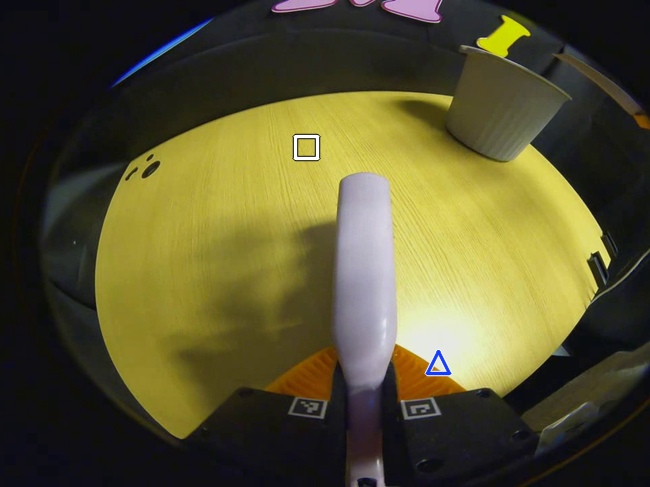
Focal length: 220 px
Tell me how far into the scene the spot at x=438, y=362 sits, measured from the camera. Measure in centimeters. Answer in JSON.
{"answer_cm": 16.5}

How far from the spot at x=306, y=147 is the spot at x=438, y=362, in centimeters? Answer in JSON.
{"answer_cm": 36.6}

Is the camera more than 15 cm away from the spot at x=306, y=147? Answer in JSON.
{"answer": true}

